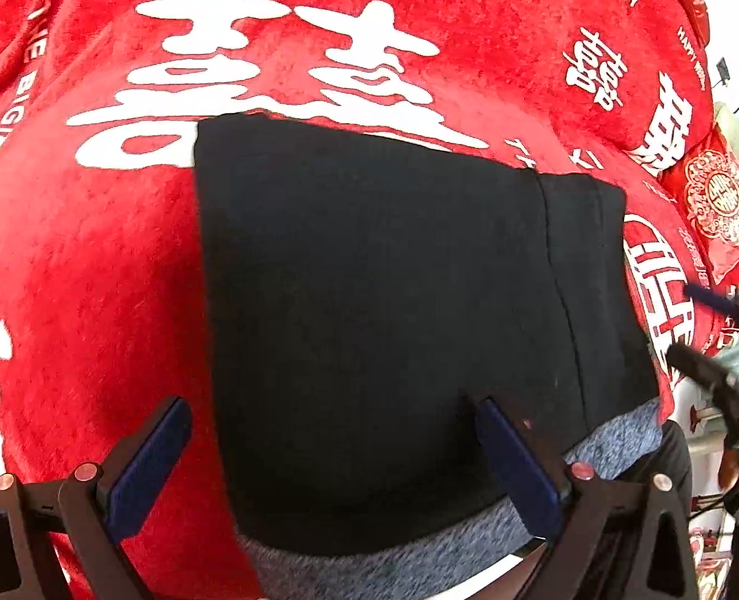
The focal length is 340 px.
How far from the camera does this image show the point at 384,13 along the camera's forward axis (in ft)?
0.970

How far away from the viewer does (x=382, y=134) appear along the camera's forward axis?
0.252m

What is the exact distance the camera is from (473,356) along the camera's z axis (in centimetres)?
12.6

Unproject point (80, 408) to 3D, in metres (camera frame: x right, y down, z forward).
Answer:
(-0.133, 0.051, 0.110)

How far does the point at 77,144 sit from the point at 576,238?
0.345 metres

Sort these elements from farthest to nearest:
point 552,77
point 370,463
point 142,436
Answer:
point 552,77 > point 370,463 > point 142,436

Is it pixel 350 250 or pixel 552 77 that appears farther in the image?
pixel 552 77

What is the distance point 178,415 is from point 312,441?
0.046 metres

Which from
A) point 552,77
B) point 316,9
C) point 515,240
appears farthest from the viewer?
point 552,77

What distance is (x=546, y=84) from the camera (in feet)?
1.426

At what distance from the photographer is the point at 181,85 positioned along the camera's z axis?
0.738ft

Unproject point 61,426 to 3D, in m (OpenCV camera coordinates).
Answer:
(-0.143, 0.061, 0.102)

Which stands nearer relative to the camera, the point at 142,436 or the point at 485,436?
the point at 142,436

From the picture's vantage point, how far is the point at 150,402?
0.403ft

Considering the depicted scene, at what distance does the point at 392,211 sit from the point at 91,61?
15.21 inches

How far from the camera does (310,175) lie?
129mm

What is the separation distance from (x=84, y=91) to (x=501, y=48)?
1.728ft

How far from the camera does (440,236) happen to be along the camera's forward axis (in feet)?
0.450

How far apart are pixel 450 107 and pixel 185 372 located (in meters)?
0.364

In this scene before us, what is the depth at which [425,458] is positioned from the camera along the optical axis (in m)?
0.110

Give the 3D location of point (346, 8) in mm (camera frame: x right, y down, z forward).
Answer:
(-16, -330, 279)

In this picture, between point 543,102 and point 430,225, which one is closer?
point 430,225

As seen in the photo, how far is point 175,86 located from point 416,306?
286 millimetres
